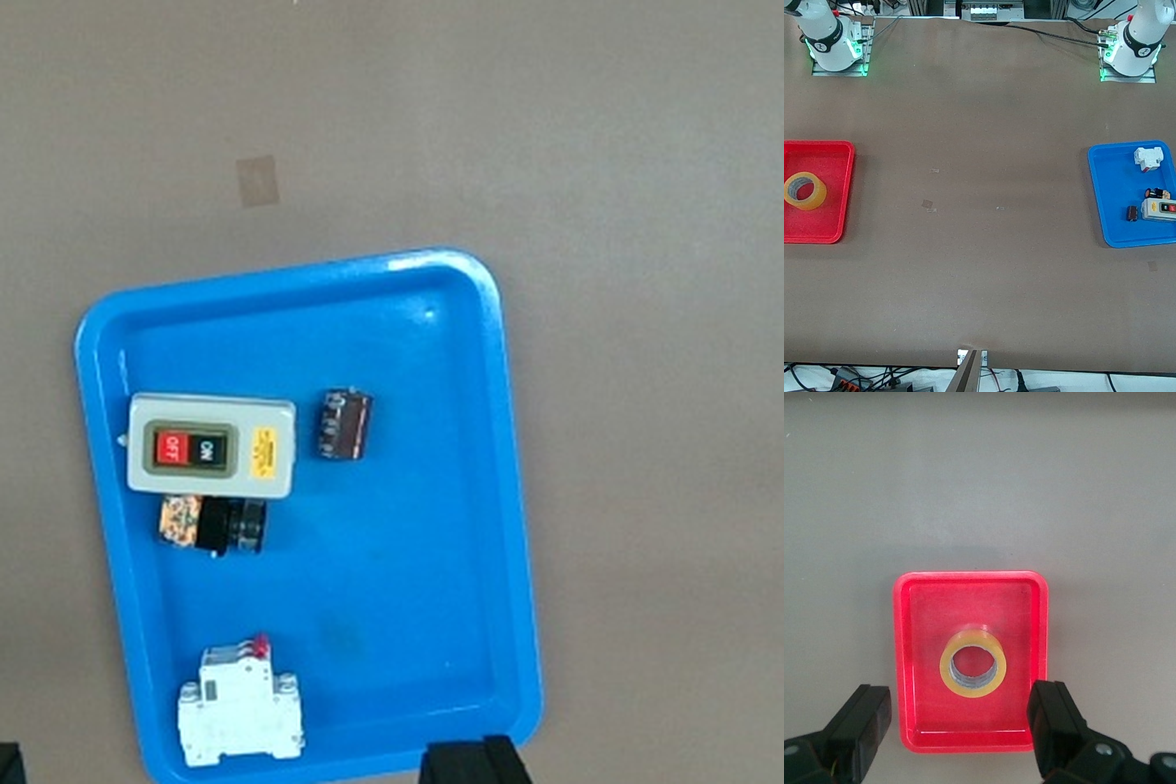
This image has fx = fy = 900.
Question: Camera-to-small black cylinder near (343, 421) range?
[A] 555 mm
[B] 940 mm
Answer: A

Question: closer one? the surface at (759, 3) / the grey switch box near (206, 448)
[A] the grey switch box near (206, 448)
[B] the surface at (759, 3)
Answer: A

Question: Please determine how far apart the small black cylinder near (343, 421) and the grey switch box near (206, 448) are.
[A] 20 mm
[B] 87 mm
[C] 42 mm
Answer: B

Question: How far does the blue tray near (493, 579) lie from the point of view of this shot?
[A] 590 mm
[B] 185 mm
[C] 401 mm
[D] 272 mm
Answer: A

Question: In the actual world, the blue tray near (493, 579) is how far from the white breaker near (239, 708)?
[A] 184 mm
[B] 126 mm
Answer: A

